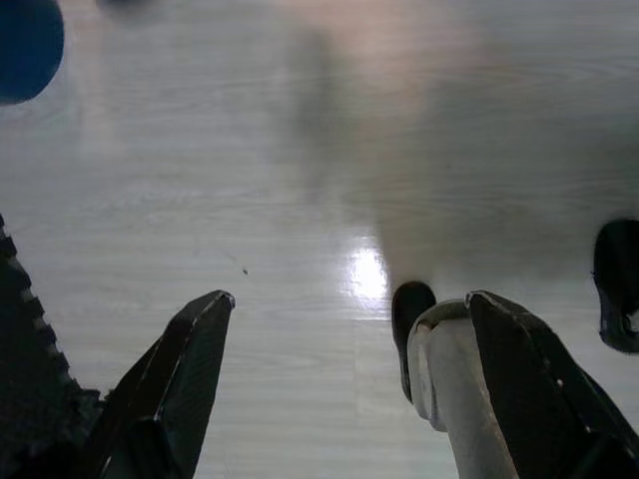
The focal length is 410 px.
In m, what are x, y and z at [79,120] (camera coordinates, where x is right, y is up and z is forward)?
(-0.389, 0.191, 0.653)

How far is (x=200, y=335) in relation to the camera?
0.284ft

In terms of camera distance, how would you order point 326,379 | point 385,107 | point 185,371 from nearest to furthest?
point 185,371, point 385,107, point 326,379

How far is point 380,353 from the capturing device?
25.15 inches

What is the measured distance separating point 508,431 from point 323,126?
0.542 meters

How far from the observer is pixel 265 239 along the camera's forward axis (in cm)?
64.7

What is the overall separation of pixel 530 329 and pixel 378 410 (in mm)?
634

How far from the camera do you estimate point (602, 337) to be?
0.576m

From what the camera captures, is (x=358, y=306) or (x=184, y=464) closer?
(x=184, y=464)

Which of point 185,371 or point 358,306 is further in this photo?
point 358,306

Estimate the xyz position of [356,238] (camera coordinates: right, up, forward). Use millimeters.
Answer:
(53, 1, 613)

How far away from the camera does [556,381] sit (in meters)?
0.072

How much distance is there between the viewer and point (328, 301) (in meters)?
0.652

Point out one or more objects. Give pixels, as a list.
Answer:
- blue bin (25, 39)

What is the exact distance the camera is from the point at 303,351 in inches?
26.90

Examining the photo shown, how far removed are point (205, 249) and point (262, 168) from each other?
0.168 meters

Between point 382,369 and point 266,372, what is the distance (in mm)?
203

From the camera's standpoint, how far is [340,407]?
67.0 cm
